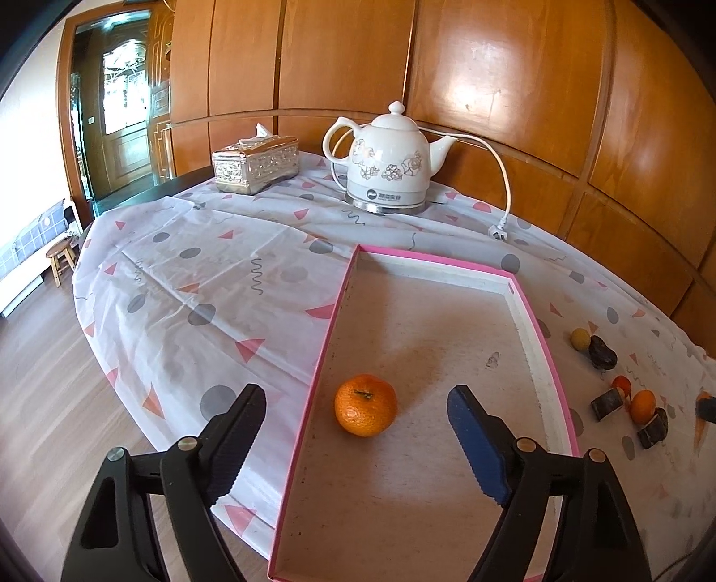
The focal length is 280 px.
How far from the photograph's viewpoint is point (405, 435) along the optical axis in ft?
0.56

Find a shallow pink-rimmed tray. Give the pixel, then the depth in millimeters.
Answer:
(477, 358), 224 millimeters

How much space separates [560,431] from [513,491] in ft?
0.51

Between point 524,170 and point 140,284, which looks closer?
point 140,284

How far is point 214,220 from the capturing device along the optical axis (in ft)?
1.29

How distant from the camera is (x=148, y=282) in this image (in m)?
0.27

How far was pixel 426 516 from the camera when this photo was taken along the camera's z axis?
0.421ft

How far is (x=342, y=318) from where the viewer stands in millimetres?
245

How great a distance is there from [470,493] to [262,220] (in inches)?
16.18

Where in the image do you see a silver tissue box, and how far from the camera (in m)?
(256, 164), 0.461 m

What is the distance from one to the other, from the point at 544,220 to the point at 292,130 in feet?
2.13

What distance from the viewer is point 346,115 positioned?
52.3 centimetres

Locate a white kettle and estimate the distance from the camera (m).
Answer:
(389, 166), 0.387 m

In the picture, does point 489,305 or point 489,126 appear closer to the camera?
point 489,305

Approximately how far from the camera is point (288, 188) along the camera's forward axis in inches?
20.01

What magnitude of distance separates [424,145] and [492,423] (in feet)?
1.45

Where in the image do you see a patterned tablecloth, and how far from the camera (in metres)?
[187, 277], 0.278 metres

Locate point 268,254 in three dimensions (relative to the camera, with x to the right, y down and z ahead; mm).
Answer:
(-108, -71, 322)

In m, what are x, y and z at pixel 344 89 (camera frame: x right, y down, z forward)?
(-0.026, -0.510, 0.477)

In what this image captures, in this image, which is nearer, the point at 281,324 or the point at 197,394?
the point at 197,394

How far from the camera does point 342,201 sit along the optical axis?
466 millimetres
